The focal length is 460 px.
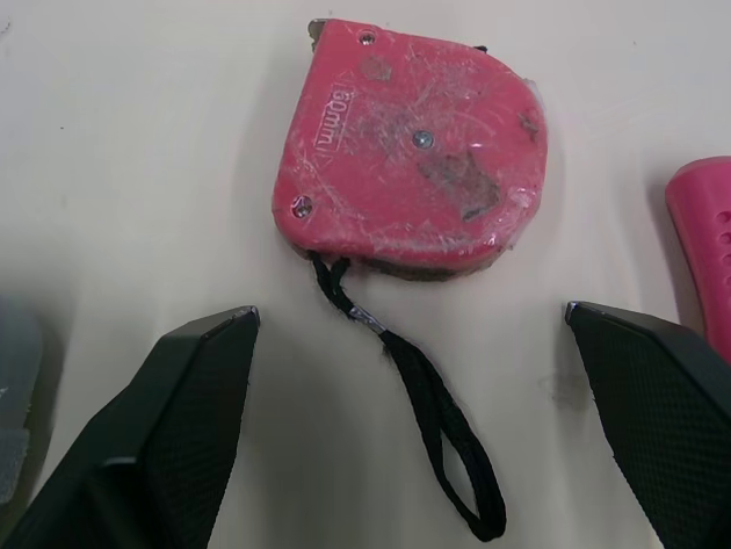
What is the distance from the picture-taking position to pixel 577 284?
0.347ft

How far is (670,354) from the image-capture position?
0.218 ft

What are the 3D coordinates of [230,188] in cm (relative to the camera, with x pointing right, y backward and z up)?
(-3.3, -11.3, 2.1)

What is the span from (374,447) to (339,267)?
0.128 ft

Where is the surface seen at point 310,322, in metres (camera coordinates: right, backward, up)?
(-0.012, -0.102, -0.011)

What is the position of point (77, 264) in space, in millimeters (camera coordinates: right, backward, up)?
(-67, -107, 2)

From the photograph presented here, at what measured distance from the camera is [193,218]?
0.111 metres

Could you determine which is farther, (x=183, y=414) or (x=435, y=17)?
(x=435, y=17)

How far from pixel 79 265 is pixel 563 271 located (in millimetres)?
113

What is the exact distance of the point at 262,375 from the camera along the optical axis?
10.0 centimetres

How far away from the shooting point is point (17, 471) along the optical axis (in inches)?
3.42

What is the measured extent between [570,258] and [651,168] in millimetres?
35

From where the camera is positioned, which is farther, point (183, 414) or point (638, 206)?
point (638, 206)

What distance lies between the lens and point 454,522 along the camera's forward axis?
0.294 ft

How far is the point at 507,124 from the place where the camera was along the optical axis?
4.01 inches

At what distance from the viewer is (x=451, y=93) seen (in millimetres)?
103

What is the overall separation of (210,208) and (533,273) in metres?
0.078

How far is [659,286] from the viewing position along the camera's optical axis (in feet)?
0.352

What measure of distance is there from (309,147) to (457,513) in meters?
0.082

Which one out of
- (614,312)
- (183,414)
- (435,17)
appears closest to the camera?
(183,414)

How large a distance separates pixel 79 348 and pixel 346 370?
5.9cm

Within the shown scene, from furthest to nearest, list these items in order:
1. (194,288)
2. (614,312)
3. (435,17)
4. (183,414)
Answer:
(435,17) > (194,288) > (614,312) > (183,414)
